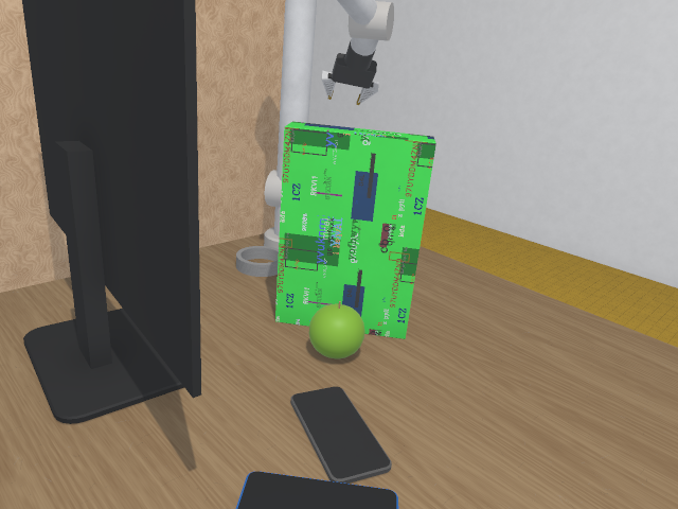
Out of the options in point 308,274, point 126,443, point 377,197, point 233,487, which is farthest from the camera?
point 308,274

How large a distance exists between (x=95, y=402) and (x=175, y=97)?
1.278 ft

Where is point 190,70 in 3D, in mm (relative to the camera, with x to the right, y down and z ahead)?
(-100, -123, 345)

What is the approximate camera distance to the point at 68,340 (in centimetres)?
69.0

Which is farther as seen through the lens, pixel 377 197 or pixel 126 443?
pixel 377 197

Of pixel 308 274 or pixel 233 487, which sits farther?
pixel 308 274

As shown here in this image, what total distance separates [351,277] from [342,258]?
3.2 centimetres

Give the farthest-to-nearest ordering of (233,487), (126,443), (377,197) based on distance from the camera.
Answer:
(377,197)
(126,443)
(233,487)

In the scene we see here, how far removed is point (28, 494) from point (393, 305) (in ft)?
1.620

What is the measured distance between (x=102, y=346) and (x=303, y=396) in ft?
0.841

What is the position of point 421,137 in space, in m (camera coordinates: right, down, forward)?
(0.113, -0.161, 0.707)

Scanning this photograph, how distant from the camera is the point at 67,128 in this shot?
63.1cm

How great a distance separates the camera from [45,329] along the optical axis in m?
0.711

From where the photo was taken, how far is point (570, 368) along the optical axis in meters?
0.755

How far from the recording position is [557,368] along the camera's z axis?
0.752 meters

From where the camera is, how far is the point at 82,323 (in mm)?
634

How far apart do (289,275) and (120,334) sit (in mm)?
250

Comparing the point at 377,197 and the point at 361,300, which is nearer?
the point at 377,197

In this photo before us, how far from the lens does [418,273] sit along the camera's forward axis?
3.384 ft

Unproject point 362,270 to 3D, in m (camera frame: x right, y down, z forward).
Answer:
(0.035, 0.024, 0.755)

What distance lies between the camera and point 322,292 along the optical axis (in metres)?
0.775

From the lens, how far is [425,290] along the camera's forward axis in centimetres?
96.0

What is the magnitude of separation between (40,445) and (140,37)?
41.7 centimetres
